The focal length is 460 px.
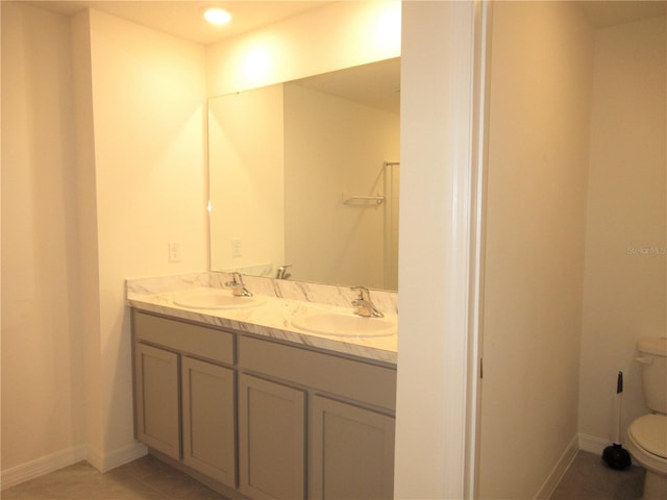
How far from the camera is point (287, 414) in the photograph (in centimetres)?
184

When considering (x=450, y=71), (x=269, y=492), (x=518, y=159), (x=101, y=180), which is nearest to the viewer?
(x=450, y=71)

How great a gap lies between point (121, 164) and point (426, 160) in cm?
191

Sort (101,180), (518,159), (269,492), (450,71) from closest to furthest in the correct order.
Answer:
(450,71) → (518,159) → (269,492) → (101,180)

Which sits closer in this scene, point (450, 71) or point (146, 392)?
point (450, 71)

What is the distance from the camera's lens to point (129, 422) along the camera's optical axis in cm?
258

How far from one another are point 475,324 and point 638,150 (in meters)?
1.90

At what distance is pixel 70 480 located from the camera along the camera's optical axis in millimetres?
2365

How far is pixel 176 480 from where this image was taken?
237 centimetres

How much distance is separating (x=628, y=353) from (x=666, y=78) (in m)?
1.44

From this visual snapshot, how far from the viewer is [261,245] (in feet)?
8.84

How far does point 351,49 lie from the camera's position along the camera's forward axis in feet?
7.35

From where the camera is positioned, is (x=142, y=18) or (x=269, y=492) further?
(x=142, y=18)

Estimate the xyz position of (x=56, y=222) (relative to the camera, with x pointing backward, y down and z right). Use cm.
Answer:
(-243, -15, -146)

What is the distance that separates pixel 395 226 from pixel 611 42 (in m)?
1.59

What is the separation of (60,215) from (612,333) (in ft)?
10.0

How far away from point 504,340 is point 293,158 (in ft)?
4.89

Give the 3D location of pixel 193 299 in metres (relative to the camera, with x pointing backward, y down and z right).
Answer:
(-2.53, 0.27, -0.77)

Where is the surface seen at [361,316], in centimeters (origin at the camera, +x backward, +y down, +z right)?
(-211, 30, 13)

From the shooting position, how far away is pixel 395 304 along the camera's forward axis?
215 centimetres

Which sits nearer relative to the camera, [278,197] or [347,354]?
[347,354]

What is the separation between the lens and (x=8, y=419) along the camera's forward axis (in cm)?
230

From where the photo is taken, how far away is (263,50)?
2.59m
